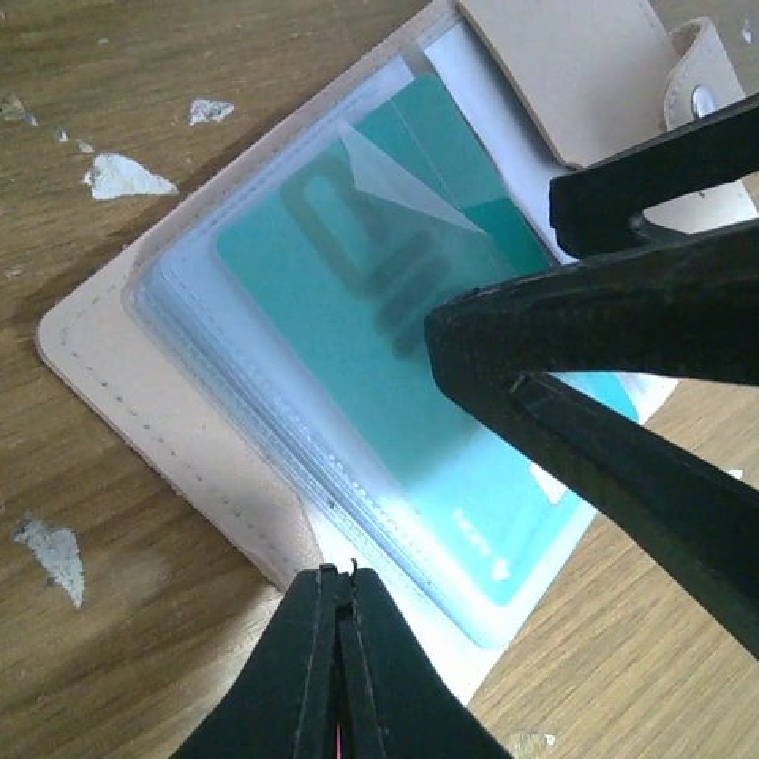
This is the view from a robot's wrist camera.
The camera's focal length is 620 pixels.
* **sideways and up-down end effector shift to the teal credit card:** 0 in right, then 2 in up.
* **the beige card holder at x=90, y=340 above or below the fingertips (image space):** Above.
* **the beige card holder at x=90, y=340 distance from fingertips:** 2 in.
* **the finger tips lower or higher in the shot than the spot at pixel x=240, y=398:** Lower.
